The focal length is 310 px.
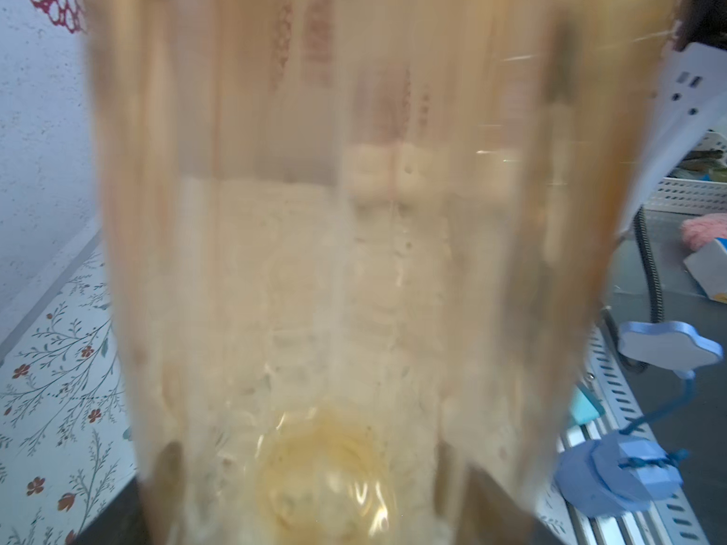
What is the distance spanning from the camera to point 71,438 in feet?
1.03

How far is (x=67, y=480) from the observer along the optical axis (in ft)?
0.96

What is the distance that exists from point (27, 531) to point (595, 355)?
702 mm

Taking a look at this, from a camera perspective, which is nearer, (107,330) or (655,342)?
(655,342)

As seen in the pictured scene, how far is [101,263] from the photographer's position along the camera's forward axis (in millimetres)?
459

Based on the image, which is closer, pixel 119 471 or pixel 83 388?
pixel 119 471

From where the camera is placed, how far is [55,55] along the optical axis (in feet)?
1.29

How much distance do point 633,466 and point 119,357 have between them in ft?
1.80

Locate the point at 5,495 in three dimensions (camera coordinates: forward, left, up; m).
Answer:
(0.275, 0.366, -0.215)

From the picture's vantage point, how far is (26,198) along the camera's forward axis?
0.38 m

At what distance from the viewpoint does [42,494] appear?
0.28m

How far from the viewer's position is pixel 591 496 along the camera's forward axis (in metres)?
0.34

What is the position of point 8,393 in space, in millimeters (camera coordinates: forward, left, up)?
(326, 432, -139)

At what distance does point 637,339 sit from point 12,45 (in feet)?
2.33

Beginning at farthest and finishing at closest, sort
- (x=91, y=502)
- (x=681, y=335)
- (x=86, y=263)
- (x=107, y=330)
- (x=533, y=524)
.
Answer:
(x=86, y=263)
(x=107, y=330)
(x=91, y=502)
(x=681, y=335)
(x=533, y=524)

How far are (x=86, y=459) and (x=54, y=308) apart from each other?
22.5cm

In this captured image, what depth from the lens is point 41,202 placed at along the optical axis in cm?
40.3

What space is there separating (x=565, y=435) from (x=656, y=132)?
1.040ft

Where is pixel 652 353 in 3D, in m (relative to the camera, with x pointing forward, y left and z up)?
(0.248, -0.197, -0.052)

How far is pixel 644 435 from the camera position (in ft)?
1.40

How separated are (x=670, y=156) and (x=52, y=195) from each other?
30.14 inches

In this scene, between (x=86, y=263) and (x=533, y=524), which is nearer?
(x=533, y=524)

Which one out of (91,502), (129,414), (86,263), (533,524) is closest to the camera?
(533,524)
